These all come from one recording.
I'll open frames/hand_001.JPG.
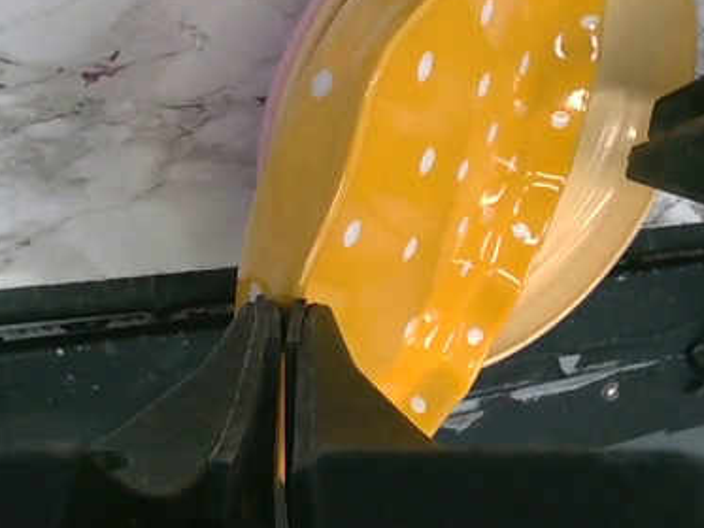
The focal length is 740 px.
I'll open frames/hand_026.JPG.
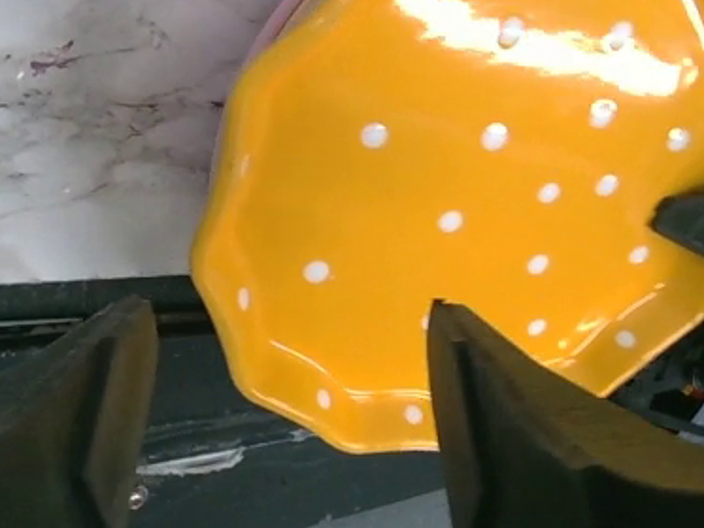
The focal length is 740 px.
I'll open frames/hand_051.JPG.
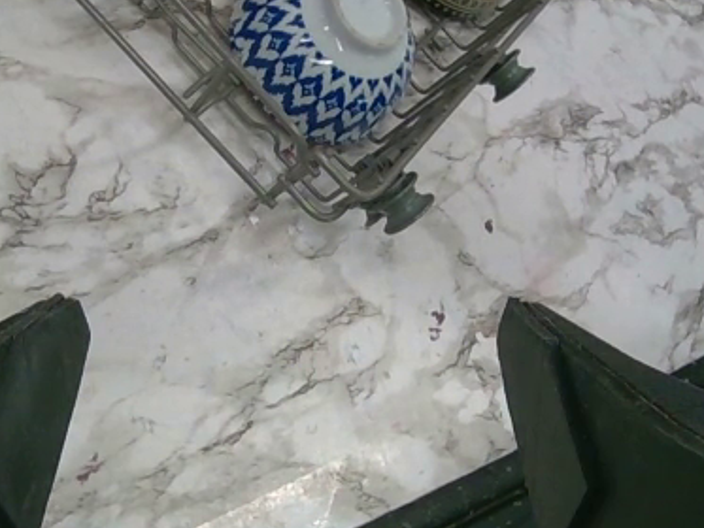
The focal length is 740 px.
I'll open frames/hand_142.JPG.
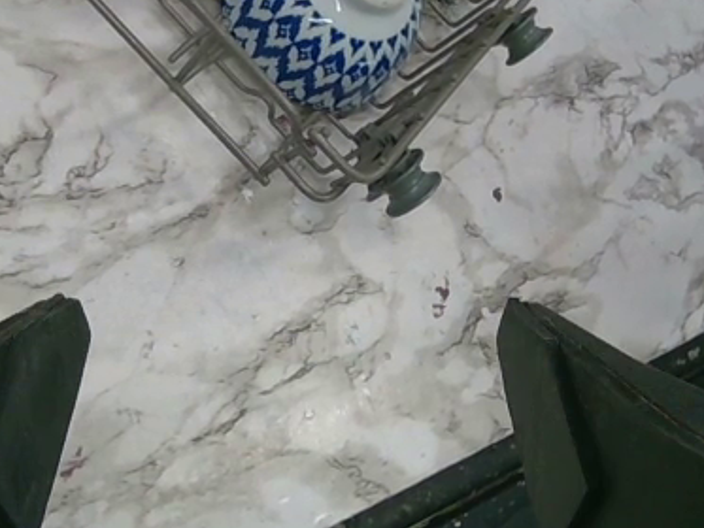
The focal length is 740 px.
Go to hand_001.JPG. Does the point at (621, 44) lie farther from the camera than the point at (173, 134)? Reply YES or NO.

YES

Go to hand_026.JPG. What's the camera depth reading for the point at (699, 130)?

24.4 cm

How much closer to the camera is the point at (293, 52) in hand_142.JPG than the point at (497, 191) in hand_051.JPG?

15.3 cm

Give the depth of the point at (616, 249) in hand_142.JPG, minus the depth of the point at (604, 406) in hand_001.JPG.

7.7 cm

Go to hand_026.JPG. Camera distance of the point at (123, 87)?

23.1 cm

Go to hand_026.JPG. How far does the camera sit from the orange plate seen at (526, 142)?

22.7 cm

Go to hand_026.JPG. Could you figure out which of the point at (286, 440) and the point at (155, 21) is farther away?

The point at (286, 440)

